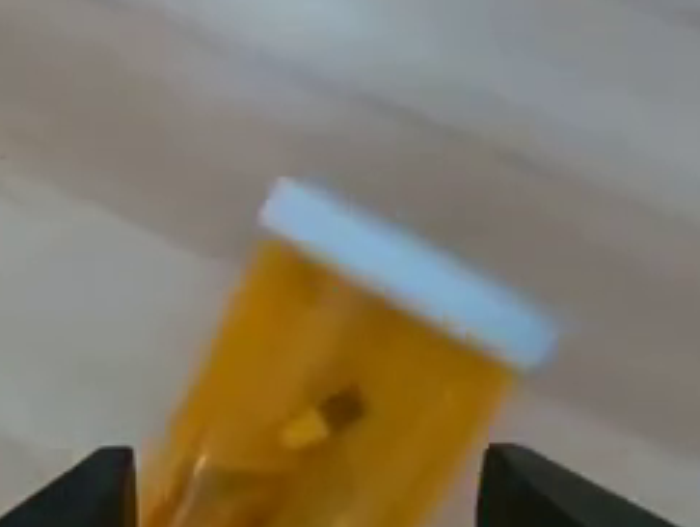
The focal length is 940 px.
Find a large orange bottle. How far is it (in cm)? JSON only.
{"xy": [316, 453], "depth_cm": 13.7}
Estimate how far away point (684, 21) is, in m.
0.15
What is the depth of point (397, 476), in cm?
13.9
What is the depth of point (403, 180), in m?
0.15
